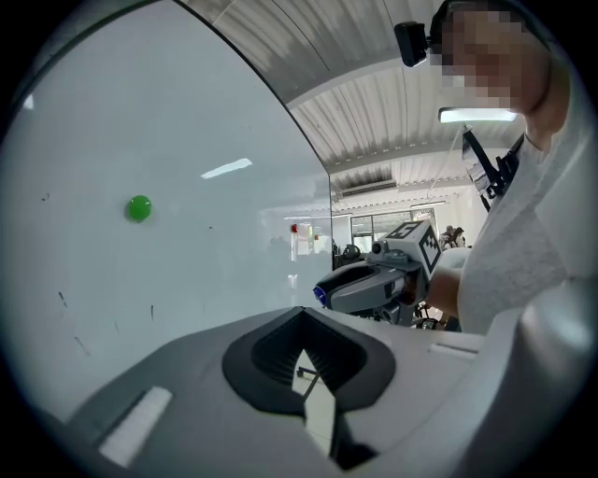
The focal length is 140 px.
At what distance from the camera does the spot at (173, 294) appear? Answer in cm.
15.2
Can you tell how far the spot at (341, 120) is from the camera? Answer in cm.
172.2
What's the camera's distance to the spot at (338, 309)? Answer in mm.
150
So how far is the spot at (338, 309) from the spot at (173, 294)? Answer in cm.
22.5
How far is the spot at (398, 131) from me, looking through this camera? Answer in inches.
67.7
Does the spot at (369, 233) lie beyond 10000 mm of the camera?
No
